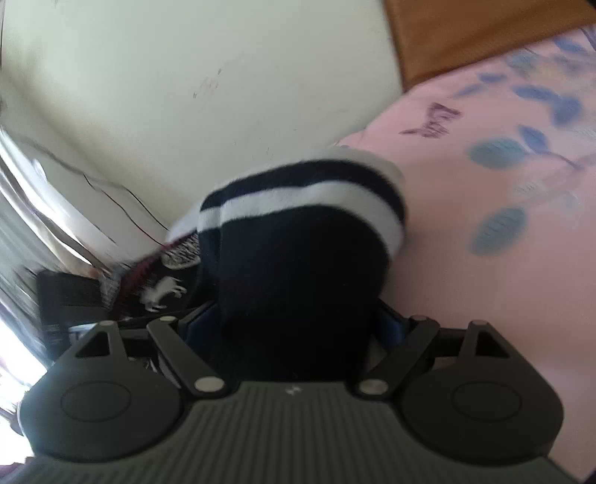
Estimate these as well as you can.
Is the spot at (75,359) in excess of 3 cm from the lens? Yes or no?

yes

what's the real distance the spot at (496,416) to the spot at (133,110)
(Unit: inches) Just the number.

25.1

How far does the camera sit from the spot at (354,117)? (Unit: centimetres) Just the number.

35.1

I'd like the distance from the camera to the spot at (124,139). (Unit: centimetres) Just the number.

54.2

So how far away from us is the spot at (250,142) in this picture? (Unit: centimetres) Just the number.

44.9

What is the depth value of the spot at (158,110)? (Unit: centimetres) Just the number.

44.5

